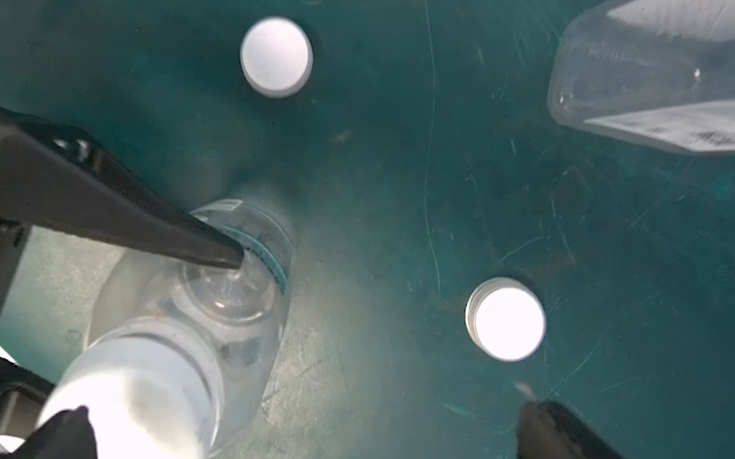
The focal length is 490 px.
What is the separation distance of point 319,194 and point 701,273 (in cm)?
22.4

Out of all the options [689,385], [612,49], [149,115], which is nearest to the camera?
[612,49]

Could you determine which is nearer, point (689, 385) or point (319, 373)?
point (319, 373)

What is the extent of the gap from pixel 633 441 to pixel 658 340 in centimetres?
5.5

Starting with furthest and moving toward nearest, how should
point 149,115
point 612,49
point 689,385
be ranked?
point 689,385 → point 149,115 → point 612,49

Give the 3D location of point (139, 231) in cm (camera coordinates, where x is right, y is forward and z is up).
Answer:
(-6.9, 14.1, 0.0)

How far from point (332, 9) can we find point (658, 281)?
9.32 inches

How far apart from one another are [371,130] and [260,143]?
0.210 ft

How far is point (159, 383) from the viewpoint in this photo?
0.104 m

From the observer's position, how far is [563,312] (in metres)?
0.308

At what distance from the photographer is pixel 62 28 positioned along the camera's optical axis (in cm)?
24.7

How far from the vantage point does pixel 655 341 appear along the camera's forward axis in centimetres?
31.7

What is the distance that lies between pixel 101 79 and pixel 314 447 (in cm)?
23.1

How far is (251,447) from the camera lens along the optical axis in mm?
292

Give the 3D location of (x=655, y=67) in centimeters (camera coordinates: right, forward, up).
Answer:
(11.5, 21.2, 6.3)

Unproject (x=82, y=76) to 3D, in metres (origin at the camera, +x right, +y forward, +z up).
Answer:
(-0.163, 0.252, 0.081)

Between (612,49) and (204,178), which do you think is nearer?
(612,49)

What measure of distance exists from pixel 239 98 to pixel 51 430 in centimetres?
21.2

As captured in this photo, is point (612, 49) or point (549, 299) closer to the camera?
point (612, 49)

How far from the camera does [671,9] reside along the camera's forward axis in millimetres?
202

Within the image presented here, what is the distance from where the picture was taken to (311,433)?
0.970ft

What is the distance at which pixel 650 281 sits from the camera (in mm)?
313

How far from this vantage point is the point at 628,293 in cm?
31.2
